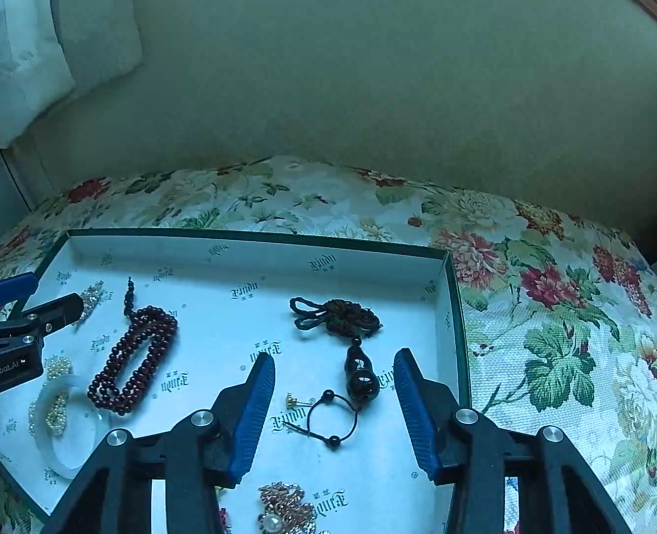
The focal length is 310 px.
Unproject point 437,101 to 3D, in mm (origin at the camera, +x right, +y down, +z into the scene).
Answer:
(132, -205, 314)

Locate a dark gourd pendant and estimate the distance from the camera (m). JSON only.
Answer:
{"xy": [360, 374], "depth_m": 0.143}

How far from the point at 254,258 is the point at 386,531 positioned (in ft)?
0.582

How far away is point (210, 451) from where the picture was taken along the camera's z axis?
0.209 feet

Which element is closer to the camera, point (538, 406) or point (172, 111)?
point (538, 406)

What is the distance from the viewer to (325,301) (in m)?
0.190

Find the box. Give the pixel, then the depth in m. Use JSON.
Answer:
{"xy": [252, 238], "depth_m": 0.188}

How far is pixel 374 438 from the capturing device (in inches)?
5.23

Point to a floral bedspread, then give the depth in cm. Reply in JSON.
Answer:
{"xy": [554, 299], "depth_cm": 20.5}

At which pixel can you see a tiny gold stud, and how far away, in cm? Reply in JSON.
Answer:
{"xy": [290, 401], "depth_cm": 14.8}

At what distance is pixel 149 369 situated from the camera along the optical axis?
0.488 ft

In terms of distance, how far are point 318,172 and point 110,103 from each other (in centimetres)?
38.0

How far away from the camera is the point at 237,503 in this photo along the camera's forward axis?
0.109 metres

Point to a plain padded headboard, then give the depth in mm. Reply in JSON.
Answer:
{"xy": [381, 77], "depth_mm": 307}

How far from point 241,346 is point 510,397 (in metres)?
0.164

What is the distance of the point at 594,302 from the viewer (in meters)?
0.199

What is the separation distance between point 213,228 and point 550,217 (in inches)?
14.47

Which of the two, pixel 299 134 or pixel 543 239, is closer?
pixel 543 239

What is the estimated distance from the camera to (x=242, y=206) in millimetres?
266

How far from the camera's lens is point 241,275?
204mm

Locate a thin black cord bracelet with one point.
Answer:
(331,418)

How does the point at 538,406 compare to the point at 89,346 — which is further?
the point at 89,346

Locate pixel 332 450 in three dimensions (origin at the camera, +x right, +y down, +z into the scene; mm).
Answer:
(2, 90, 129)
